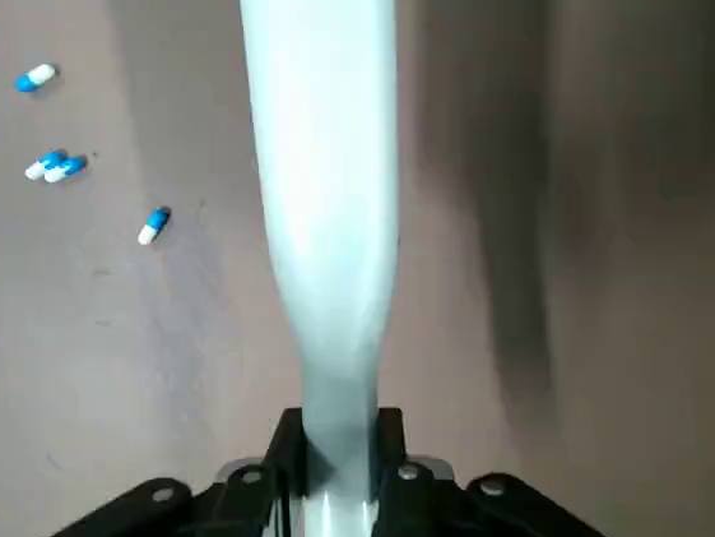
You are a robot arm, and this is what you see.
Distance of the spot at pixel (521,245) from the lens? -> approx. 10.1 inches
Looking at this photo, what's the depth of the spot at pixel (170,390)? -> approx. 11.4 inches
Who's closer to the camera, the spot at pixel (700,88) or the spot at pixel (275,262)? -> the spot at pixel (275,262)
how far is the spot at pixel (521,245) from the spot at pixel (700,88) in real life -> approx. 4.5 inches
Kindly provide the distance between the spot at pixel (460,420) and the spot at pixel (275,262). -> approx. 7.7 inches
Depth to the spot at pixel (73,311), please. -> approx. 11.2 inches
